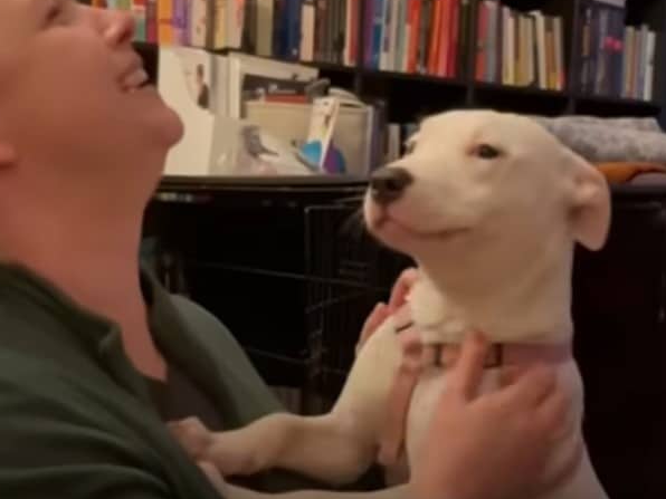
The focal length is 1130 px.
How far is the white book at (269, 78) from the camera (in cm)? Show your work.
Opposite edges: (225, 77), (317, 77)
True size ≈ 22.0 cm
Size in the image = 317 − 225 = 92 px
Distance from the camera = focal length × true size / size in the image = 1130 × 22.0 / 92 = 270.2 cm
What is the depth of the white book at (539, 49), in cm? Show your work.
Opposite edges: (536, 11), (544, 89)
True size ≈ 26.7 cm
Size in the image = √((544 − 536)² + (89 − 11)²) = 78 px
Distance from the camera = focal length × true size / size in the image = 1130 × 26.7 / 78 = 386.8 cm
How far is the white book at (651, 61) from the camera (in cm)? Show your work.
Opposite edges: (651, 30), (649, 100)
True size ≈ 25.9 cm
Size in the image = √((651 − 649)² + (100 − 30)²) = 70 px
Distance from the camera = focal length × true size / size in the image = 1130 × 25.9 / 70 = 418.1 cm
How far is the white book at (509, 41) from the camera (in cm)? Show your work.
Opposite edges: (508, 8), (508, 85)
True size ≈ 25.7 cm
Size in the image = 85 − 8 = 77 px
Distance from the camera = focal length × true size / size in the image = 1130 × 25.7 / 77 = 377.2 cm
